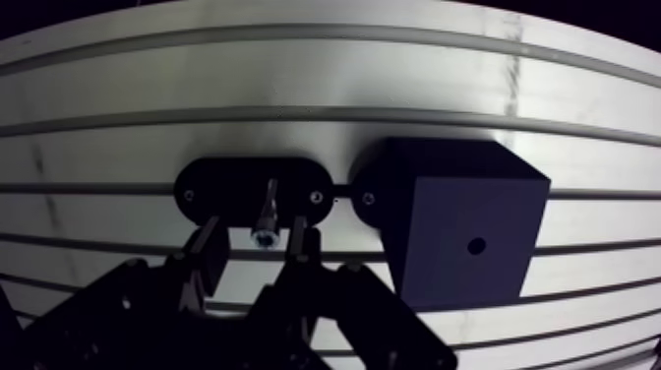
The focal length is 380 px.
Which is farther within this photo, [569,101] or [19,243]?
[19,243]

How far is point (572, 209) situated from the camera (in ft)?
0.82

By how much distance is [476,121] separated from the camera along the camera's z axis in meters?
0.23

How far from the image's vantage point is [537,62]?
20.8cm

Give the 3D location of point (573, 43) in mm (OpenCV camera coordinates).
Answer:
(169, -104, 201)

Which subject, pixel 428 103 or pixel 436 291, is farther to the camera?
pixel 428 103

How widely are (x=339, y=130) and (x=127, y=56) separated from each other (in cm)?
14.6

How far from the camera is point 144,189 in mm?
248

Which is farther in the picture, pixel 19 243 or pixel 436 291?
pixel 19 243

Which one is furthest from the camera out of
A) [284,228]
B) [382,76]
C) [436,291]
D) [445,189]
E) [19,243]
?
[19,243]

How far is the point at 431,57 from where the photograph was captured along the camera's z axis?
0.688ft

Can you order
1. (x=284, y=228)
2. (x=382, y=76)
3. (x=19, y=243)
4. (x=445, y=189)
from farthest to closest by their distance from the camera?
(x=19, y=243) → (x=284, y=228) → (x=382, y=76) → (x=445, y=189)

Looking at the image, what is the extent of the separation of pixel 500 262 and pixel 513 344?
18.3cm

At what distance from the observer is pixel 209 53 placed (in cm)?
20.7

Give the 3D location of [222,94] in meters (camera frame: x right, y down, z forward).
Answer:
(-0.063, -0.061, 0.218)

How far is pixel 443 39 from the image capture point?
21.1cm

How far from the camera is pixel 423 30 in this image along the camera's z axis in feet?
0.69

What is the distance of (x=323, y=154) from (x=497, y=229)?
114mm

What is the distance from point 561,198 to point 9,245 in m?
0.49

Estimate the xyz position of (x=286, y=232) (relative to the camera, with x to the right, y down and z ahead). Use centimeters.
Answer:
(-2.7, 2.6, 25.8)

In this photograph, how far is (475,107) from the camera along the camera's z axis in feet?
0.72

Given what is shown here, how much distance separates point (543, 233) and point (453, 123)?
0.12 metres
